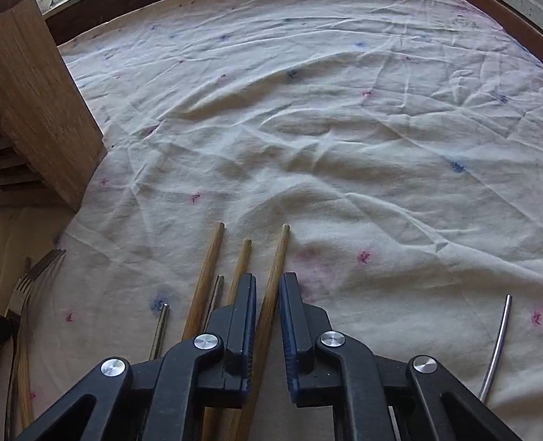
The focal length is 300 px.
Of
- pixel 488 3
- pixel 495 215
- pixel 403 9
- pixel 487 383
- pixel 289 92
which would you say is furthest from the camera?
pixel 488 3

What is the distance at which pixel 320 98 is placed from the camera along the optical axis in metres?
0.19

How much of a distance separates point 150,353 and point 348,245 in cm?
10.1

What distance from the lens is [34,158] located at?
13.3cm

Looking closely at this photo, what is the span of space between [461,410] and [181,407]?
0.200 feet

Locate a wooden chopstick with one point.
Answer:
(275, 275)

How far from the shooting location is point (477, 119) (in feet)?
0.53

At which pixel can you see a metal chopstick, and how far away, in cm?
[498,344], 9.5 cm

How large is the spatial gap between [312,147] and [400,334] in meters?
0.11

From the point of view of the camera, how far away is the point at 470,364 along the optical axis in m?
0.10

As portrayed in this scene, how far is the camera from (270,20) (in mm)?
281

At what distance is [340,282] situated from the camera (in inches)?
4.95

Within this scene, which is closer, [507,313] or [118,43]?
[507,313]

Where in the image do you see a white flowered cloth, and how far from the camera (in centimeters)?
(381, 123), 17.2 centimeters

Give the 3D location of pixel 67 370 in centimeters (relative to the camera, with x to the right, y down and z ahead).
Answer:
(-10.3, 7.9, 11.6)

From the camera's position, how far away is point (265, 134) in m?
0.18

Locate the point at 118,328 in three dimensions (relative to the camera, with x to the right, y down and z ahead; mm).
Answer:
(-73, 53, 127)

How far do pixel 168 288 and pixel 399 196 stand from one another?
0.12m

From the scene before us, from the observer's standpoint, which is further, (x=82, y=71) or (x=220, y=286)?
(x=82, y=71)

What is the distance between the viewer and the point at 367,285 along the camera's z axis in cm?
12.3
